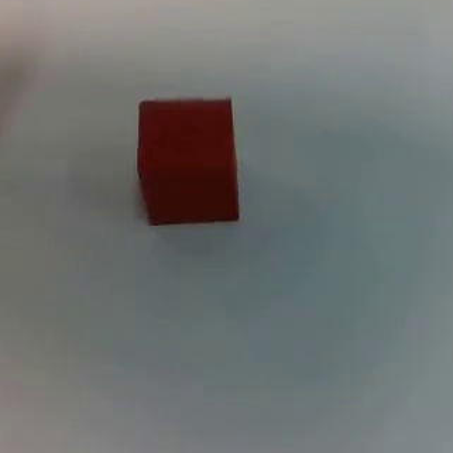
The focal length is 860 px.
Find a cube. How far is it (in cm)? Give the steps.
Location: (188, 160)
Opposite edges: (183, 99), (189, 223)
Span in the image = sqrt((189 - 183)^2 + (223 - 99)^2) = 124 px
Physical span: about 6.6 cm
Depth = focal length * physical span / span in the image = 860 * 6.6 / 124 = 45.8 cm
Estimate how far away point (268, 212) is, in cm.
48.2
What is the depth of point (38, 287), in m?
0.447
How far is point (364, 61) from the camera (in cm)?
56.0
